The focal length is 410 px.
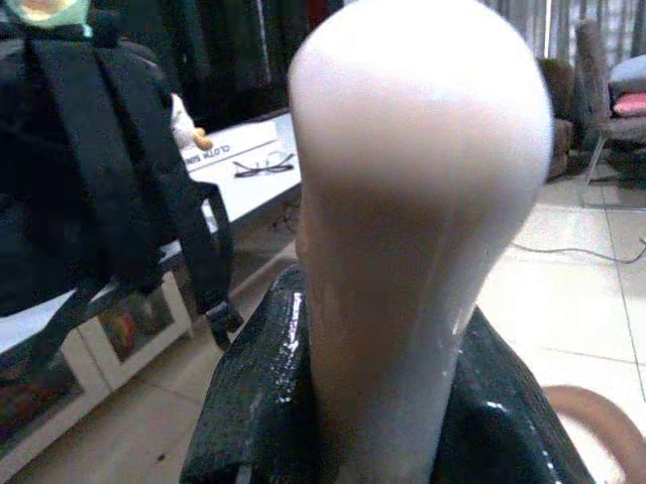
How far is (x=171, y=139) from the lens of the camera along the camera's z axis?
434mm

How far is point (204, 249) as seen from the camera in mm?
468

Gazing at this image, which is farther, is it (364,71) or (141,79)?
(141,79)

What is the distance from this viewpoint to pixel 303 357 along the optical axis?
0.198 ft

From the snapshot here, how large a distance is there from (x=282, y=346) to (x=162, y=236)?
1.434 feet

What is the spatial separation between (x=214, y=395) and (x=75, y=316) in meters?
0.46

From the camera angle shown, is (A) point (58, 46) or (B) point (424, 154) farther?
(A) point (58, 46)

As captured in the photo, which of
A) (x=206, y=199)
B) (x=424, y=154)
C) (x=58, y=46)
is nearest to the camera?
(x=424, y=154)

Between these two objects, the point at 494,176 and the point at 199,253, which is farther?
the point at 199,253

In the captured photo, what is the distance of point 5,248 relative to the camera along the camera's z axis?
1.380ft

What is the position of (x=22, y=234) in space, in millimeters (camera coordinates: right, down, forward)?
(-316, -8, 426)

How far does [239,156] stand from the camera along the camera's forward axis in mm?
1043

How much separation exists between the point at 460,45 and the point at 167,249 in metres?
0.51

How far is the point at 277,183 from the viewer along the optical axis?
769mm

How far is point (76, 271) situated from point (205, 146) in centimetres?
26.4

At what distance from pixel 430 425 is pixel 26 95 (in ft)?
1.46

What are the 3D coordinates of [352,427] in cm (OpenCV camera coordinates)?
(0.4, 2.6, 5.8)

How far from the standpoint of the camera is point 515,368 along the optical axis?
0.200ft

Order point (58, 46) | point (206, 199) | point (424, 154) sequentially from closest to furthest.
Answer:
point (424, 154)
point (58, 46)
point (206, 199)

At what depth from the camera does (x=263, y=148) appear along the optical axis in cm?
108.2

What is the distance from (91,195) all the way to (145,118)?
95mm

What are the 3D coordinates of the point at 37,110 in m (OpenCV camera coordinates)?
(-0.263, -0.121, 0.373)

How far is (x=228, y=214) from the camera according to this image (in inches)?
24.84
